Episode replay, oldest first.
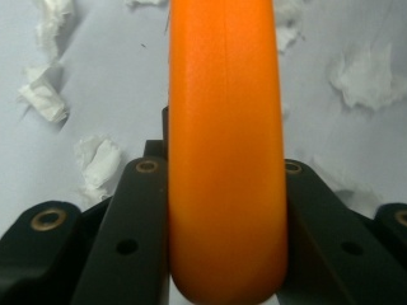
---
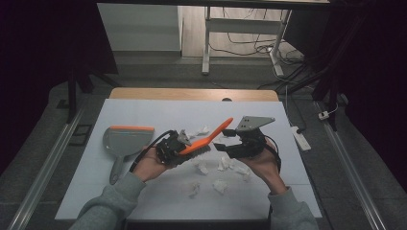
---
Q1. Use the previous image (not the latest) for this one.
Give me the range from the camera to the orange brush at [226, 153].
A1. About 2.6 in from the camera.

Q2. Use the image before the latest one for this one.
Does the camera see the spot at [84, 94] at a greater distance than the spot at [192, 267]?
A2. Yes.

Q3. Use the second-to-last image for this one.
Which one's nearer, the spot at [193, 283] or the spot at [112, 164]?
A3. Should be the spot at [193, 283].

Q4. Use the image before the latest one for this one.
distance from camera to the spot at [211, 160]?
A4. I'd say 2.6 in.

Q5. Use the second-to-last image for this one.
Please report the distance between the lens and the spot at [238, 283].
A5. 2.5 in or so.

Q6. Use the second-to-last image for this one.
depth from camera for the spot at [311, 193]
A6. It's about 3.0 in away.

